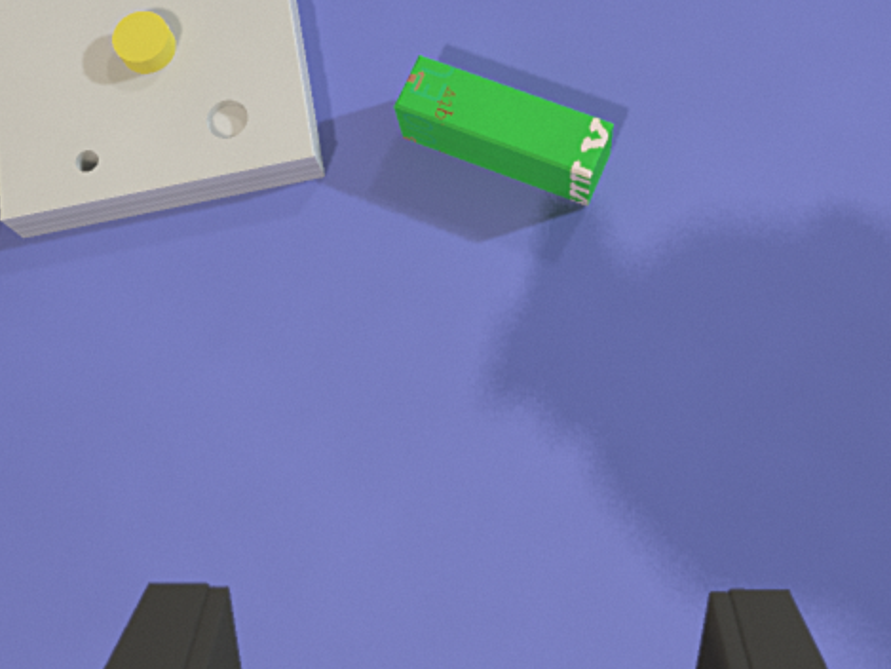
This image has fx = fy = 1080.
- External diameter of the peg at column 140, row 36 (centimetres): 1.5
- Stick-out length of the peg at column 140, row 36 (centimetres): 0.6
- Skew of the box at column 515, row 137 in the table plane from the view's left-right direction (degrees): 24
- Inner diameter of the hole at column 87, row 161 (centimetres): 0.6
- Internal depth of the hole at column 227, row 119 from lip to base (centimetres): 0.3
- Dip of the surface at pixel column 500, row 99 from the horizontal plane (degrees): 0
